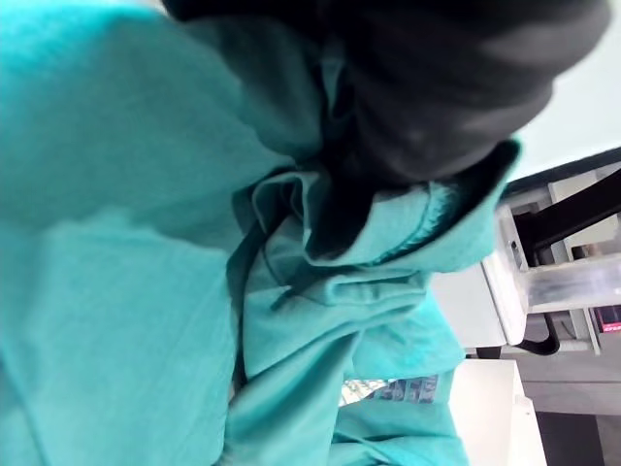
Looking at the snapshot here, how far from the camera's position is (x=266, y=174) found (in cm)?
8.7

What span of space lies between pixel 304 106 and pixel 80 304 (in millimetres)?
78

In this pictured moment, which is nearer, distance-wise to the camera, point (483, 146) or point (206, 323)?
point (483, 146)

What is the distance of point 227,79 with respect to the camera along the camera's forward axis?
0.267 ft

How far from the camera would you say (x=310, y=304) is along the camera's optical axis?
8.3cm

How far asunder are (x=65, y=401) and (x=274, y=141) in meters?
0.084

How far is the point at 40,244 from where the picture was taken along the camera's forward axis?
67 millimetres

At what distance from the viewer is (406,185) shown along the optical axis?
0.207 feet

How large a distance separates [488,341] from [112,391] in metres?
0.373

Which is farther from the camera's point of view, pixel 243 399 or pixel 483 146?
pixel 243 399

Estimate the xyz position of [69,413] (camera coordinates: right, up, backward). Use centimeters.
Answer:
(-5.9, -4.1, -6.9)

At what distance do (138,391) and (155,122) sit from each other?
7.3 centimetres

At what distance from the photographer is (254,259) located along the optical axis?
8.9 cm

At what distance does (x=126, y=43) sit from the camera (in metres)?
0.074

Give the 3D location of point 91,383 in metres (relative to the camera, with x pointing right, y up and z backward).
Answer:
(-0.056, -0.036, -0.072)

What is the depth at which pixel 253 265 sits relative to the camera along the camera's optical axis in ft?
0.291

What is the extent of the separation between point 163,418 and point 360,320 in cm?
6.3

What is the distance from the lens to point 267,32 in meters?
0.083

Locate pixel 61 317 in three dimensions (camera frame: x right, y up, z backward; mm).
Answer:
(-60, -18, -68)

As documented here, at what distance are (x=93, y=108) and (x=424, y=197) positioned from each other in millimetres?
83

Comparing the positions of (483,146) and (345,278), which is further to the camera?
(345,278)
